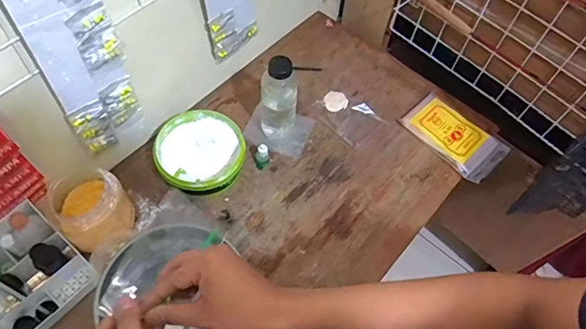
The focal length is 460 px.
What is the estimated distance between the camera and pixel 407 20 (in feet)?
3.319

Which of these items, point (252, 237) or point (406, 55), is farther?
point (406, 55)

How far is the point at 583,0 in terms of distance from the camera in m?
0.725

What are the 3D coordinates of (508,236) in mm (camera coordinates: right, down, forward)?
(562, 187, 1186)

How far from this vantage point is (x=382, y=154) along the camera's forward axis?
0.890 m

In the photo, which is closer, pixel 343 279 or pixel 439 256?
pixel 343 279

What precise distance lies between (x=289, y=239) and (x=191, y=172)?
0.711 feet

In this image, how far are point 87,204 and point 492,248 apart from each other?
104.2cm

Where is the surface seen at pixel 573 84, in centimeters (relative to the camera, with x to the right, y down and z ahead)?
(50.8, -14.4, 82.3)

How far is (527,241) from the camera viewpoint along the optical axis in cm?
116.1

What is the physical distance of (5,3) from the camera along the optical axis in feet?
1.578

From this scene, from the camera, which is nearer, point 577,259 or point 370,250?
point 370,250

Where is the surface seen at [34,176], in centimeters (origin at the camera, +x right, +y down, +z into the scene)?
(-37.6, 1.8, 66.8)

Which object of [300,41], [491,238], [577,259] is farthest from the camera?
[577,259]

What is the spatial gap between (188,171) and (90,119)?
208 millimetres

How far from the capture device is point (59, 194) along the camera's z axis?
753mm

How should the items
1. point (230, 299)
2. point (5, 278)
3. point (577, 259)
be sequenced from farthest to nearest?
point (577, 259), point (5, 278), point (230, 299)

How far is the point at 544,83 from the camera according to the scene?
856 millimetres

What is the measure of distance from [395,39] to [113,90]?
0.677 m

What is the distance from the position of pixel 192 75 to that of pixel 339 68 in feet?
1.033

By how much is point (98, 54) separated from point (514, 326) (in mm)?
569

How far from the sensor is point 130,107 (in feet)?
2.349

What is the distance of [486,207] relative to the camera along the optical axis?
3.861 ft
